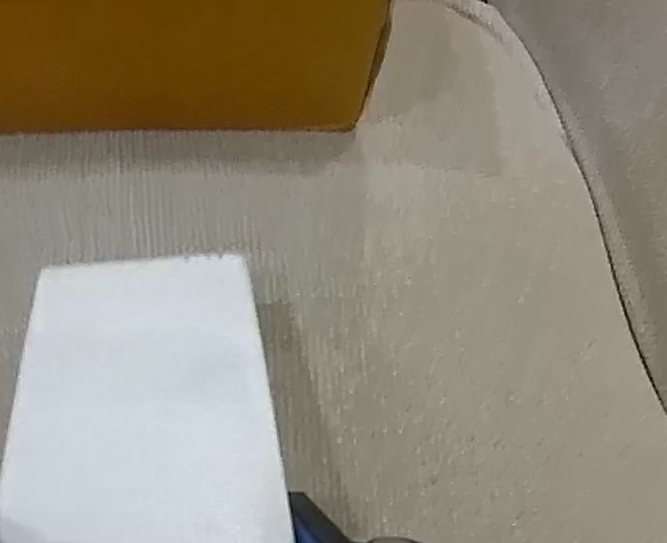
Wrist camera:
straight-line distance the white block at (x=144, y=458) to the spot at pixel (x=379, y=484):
0.099 meters
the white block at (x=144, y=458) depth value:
0.123 meters
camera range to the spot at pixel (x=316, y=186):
0.264 meters
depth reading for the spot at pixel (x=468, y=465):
0.213 meters
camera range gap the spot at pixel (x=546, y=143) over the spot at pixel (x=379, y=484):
0.110 meters
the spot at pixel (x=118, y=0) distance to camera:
0.201 meters
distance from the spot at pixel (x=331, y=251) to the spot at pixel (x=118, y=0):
0.106 meters
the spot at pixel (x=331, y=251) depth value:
0.249 meters
